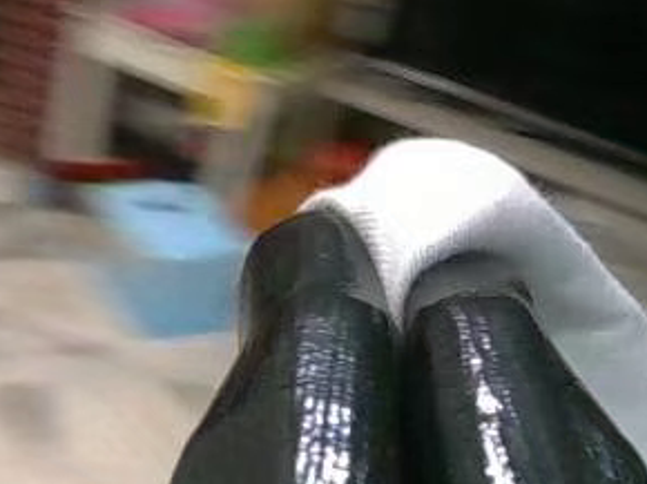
What's the straight distance from the spot at pixel [440, 422] over to the spot at pixel [201, 451] in inches?
0.7 inches
camera to the spot at pixel [360, 206] distance pls
Report lengths in inches.
3.7 inches
How much distance lies between the spot at pixel [197, 442] and the spot at pixel [407, 226], point to point in inches?
1.3 inches
In the actual world, the spot at pixel [449, 273] is how far from the spot at pixel [422, 190] in inches?
0.5 inches
How far away from the viewer does the spot at pixel [440, 422] sit in inches?
2.6 inches
Which one is closer up, the spot at pixel [407, 226] or the spot at pixel [201, 451]?
the spot at pixel [201, 451]
Order the spot at pixel [422, 190] and the spot at pixel [197, 442] by distance to the camera: which is closest?
the spot at pixel [197, 442]
Depth estimate for the spot at pixel [449, 273], please. Report lengths in inches.
3.5 inches
